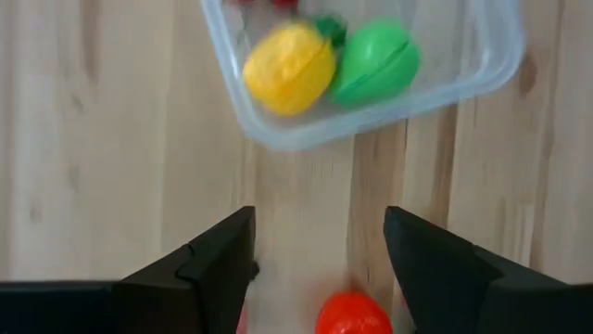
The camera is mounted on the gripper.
Operator: Which way, right or left in the camera's view, would the tupperware move if kicked on the side turned away from the red tomato @ (350, 314)?
[1] right
[2] left
Robot: [2]
Operator: Of the tupperware or the red tomato @ (350, 314), which one would someone be wrong to call the one on the left in this photo?
[1] the tupperware
[2] the red tomato
Robot: [1]
